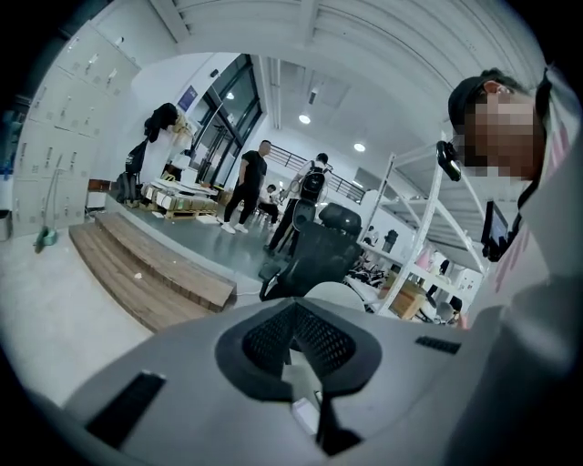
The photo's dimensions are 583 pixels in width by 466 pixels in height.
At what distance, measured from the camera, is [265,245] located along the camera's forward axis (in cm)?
221.9

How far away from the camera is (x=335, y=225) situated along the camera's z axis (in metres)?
1.05

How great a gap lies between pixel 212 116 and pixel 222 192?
2.53 metres

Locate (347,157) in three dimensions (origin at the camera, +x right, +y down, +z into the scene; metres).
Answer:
(2.829, -3.828, 6.273)

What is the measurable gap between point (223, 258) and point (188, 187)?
137.4 centimetres

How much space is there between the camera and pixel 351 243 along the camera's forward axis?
1.02 meters

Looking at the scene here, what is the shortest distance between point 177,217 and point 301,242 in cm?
179.5

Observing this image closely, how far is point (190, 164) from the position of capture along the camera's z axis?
2900 mm

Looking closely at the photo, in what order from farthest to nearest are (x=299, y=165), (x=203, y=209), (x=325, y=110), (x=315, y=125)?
1. (x=299, y=165)
2. (x=315, y=125)
3. (x=325, y=110)
4. (x=203, y=209)

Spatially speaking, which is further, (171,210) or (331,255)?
(171,210)

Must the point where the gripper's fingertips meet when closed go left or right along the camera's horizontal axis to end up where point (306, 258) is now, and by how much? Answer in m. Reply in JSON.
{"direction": "right", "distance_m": 0.098}

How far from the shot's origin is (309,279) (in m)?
1.02

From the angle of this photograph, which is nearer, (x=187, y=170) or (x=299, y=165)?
(x=187, y=170)

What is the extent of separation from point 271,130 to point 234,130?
2.84 meters

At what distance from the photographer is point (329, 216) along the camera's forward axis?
3.415ft

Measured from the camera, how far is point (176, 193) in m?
1.49

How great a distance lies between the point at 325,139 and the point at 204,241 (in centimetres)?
691.7

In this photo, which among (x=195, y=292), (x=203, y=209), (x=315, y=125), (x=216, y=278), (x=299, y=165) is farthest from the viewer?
(x=299, y=165)

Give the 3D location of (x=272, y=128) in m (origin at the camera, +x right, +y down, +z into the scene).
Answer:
(-1.010, -5.261, 5.948)

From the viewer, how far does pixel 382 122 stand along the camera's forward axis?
333.9 centimetres

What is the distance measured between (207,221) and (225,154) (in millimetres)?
3494

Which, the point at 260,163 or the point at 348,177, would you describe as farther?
the point at 348,177

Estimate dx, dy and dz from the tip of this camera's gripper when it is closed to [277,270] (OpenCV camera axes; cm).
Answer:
(-10.4, 19.3, 72.8)

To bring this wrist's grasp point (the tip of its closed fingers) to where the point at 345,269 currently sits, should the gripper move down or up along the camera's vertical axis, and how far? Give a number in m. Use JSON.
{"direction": "down", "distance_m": 0.242}

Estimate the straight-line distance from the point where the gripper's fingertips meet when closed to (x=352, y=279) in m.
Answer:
1.27

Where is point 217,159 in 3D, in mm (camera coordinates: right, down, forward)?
(-2537, -2435, 3945)

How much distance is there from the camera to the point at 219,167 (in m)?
4.19
